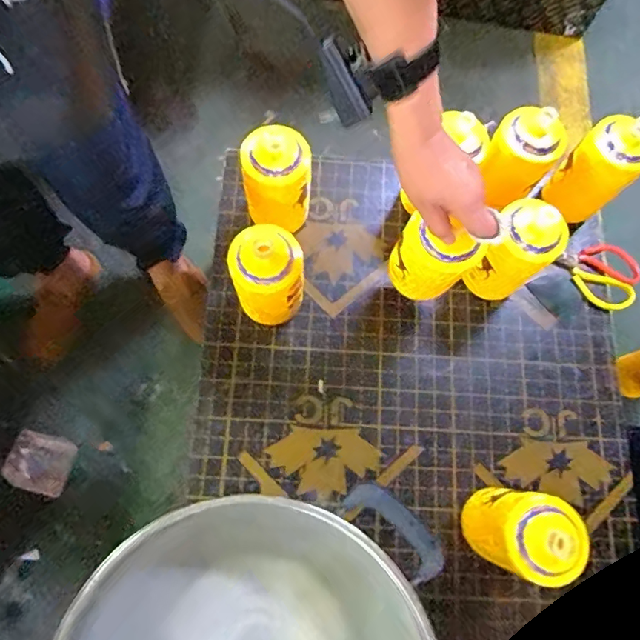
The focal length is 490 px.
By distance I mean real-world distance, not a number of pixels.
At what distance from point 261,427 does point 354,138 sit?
2.718 feet

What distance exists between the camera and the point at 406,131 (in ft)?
1.476

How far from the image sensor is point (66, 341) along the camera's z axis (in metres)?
1.010

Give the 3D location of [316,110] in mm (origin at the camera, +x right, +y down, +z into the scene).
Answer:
(-9, -529, 1243)

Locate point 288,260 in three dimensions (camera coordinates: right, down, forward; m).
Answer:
(-0.037, -0.071, 0.583)

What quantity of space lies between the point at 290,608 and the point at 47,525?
2.209ft

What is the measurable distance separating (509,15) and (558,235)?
1.048 metres

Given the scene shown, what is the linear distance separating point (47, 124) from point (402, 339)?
51.7 centimetres

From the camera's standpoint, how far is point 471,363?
0.728m

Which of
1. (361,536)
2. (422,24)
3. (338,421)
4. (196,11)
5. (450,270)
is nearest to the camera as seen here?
(422,24)

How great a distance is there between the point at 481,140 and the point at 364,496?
0.485 metres

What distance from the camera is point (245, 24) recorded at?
1.216 meters

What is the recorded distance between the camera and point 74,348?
101.5cm

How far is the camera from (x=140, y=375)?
1.024 metres

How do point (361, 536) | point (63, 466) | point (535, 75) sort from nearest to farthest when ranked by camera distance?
point (361, 536), point (63, 466), point (535, 75)

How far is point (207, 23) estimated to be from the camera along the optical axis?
1.219 metres

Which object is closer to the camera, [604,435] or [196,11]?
[604,435]

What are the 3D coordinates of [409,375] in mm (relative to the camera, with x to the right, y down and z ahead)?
(130, 80, 714)

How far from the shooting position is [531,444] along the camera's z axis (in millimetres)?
698

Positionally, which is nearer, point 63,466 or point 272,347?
point 272,347

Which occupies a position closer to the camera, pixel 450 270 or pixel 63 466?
pixel 450 270

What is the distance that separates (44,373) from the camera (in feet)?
3.245

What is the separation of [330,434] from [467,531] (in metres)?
0.218
